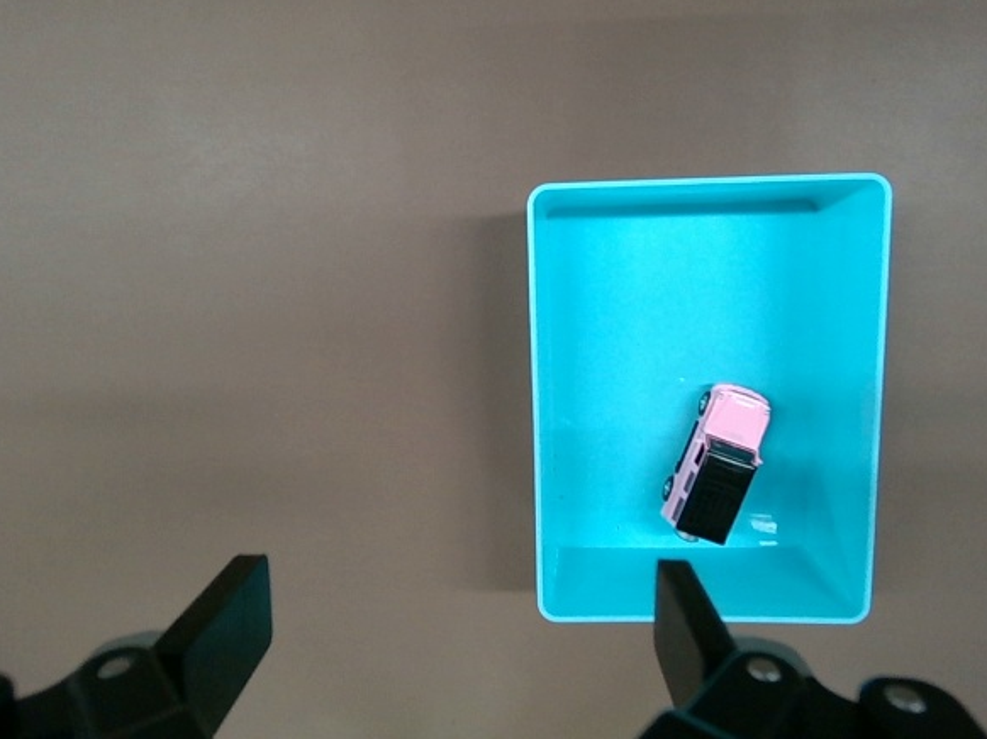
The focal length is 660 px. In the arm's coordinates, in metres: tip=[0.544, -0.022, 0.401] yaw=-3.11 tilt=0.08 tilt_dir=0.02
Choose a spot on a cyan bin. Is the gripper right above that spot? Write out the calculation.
Cyan bin: at (541, 400)
Where the gripper would land: (533, 356)
Error right in the picture ~ 0.008 m
Error up in the picture ~ -0.019 m
Picture right, in the arm's axes = (cos(yaw), sin(yaw)) = (cos(-3.11), sin(-3.11)) = (-1.000, -0.032)
Picture up, in the arm's axes = (-sin(yaw), cos(yaw)) = (0.032, -1.000)
Move = error right * picture right + error up * picture up = 0.008 * (-1.000, -0.032) + (-0.019) * (0.032, -1.000) = (-0.009, 0.019) m
Goal = tip + move = (0.544, -0.022) + (-0.009, 0.019) = (0.535, -0.003) m
Distance to move = sqrt((-0.009)**2 + 0.019**2) = 0.021 m
Lined up (within 0.02 m)? 0.021 >= 0.02, so no
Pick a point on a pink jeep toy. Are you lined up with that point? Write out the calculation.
Pink jeep toy: at (719, 458)
Where the gripper would land: (533, 356)
Error right in the picture ~ 0.139 m
Error up in the picture ~ -0.069 m
Picture right, in the arm's axes = (cos(yaw), sin(yaw)) = (cos(-3.11), sin(-3.11)) = (-1.000, -0.032)
Picture up, in the arm's axes = (-sin(yaw), cos(yaw)) = (0.032, -1.000)
Move = error right * picture right + error up * picture up = 0.139 * (-1.000, -0.032) + (-0.069) * (0.032, -1.000) = (-0.141, 0.065) m
Goal = tip + move = (0.544, -0.022) + (-0.141, 0.065) = (0.403, 0.043) m
Distance to move = sqrt((-0.141)**2 + 0.065**2) = 0.155 m
Lined up (within 0.02 m)? 0.155 >= 0.02, so no
